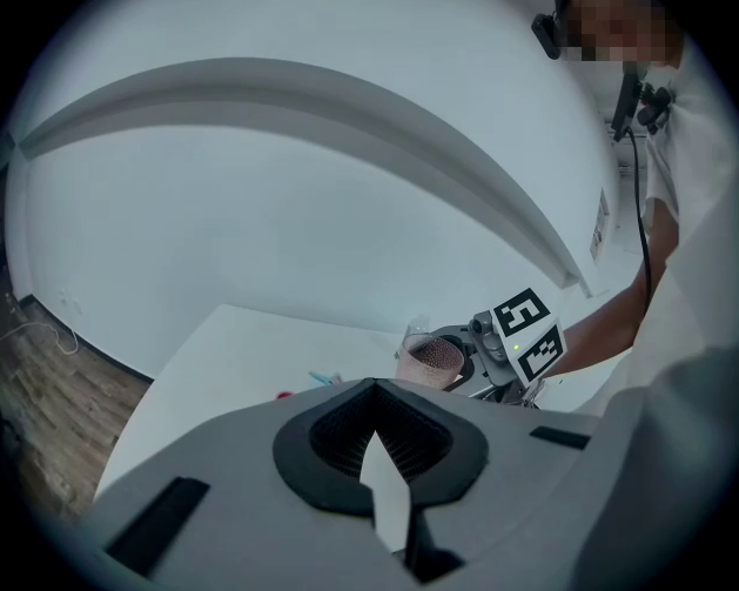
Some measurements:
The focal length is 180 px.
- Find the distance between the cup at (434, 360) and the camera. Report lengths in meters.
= 0.237
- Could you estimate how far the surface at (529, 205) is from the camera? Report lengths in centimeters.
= 53.5
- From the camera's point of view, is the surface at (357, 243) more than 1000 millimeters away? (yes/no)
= no
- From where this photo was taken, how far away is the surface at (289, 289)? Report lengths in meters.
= 0.593
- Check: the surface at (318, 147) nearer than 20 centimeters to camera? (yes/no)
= no
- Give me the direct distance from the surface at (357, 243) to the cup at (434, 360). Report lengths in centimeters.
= 46.0
